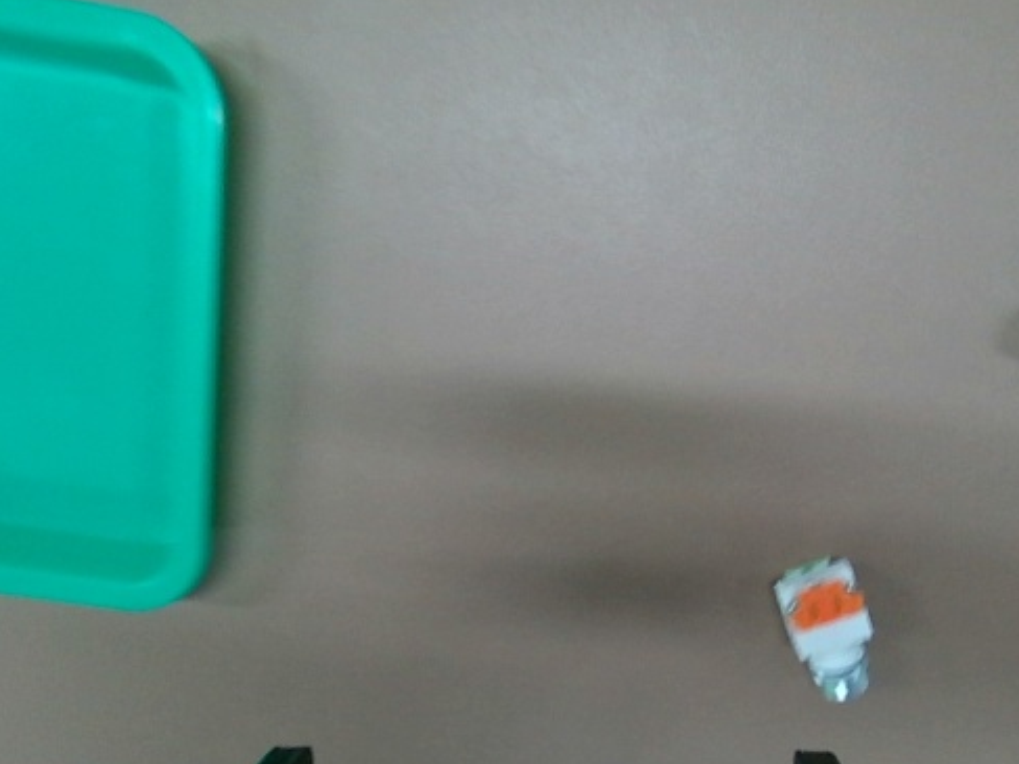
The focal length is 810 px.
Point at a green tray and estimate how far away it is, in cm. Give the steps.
Position in the image: (59, 304)
Opposite edges: (80, 1), (80, 603)
Apparent span = 603 - 1 = 602 px
Actual span ≈ 26.4 cm
Depth = focal length * actual span / apparent span = 810 * 26.4 / 602 = 35.5 cm
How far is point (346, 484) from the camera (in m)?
0.401
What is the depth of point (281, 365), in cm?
38.6
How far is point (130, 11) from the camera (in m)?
0.325
